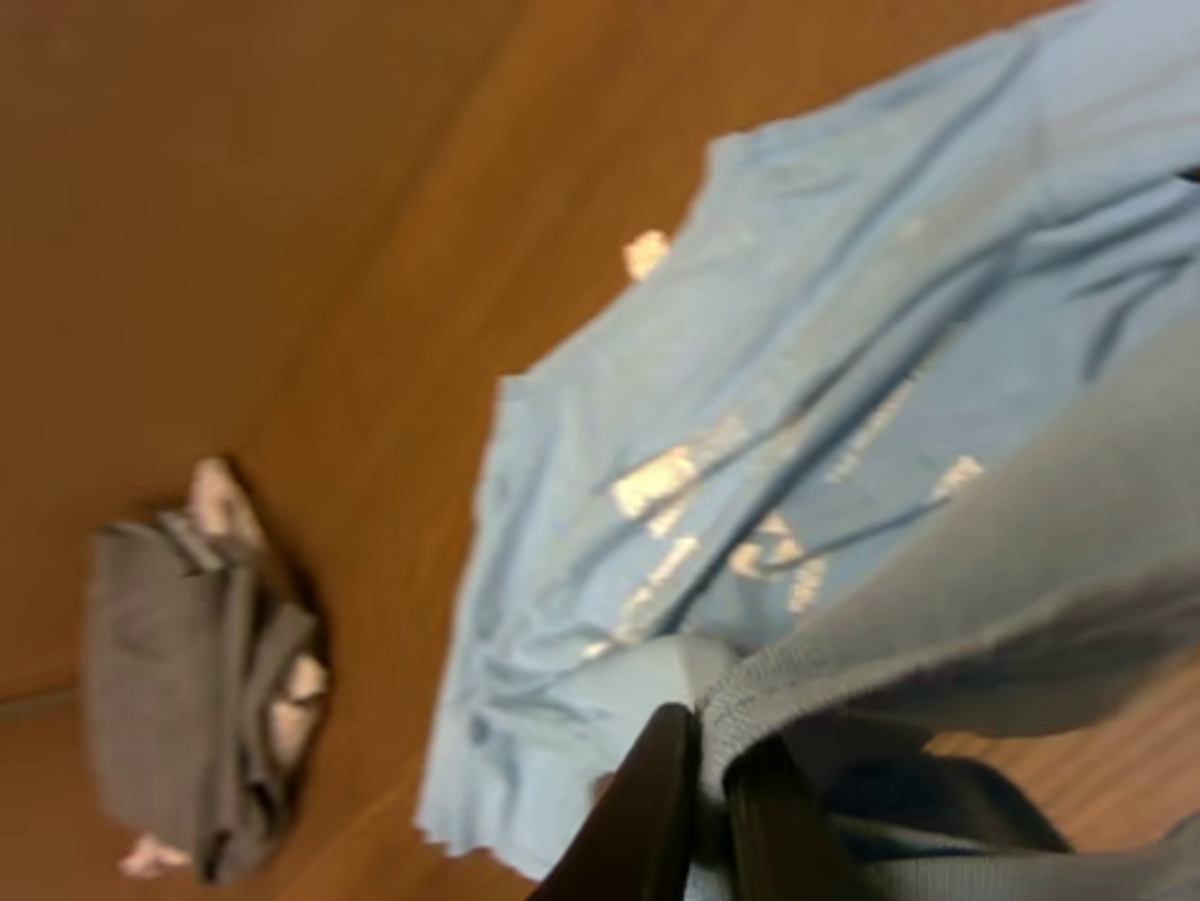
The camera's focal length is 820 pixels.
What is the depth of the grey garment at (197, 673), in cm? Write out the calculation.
Physical size ≈ 25.0 cm
Endpoints: (181, 848), (209, 545)
Apparent size = √((209 − 181)² + (848 − 545)²) = 304 px
Distance = focal length × physical size / apparent size = 820 × 25.0 / 304 = 67.4 cm
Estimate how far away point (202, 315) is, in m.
0.643
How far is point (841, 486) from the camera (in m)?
0.410
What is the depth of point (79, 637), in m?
0.886
